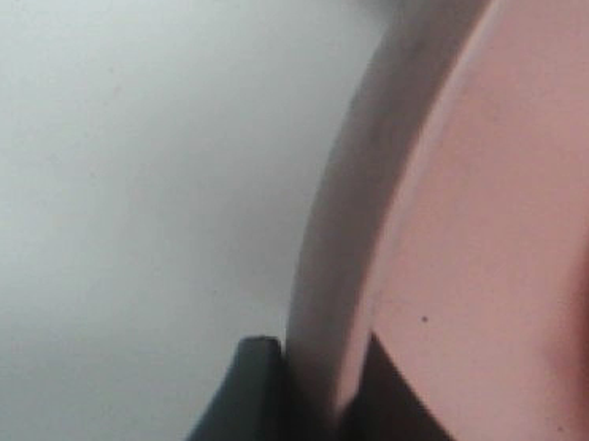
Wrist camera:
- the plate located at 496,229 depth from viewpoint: 14 centimeters
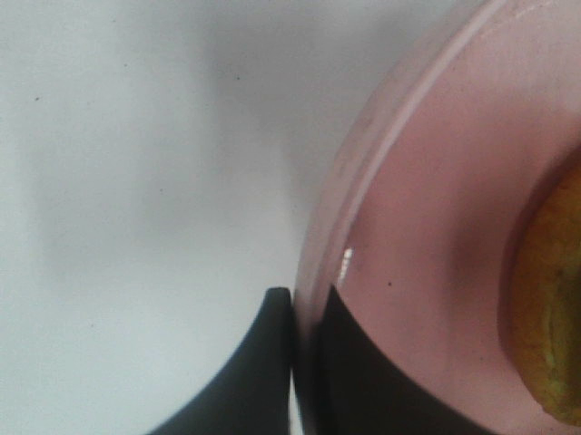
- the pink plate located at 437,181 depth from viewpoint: 13 centimeters
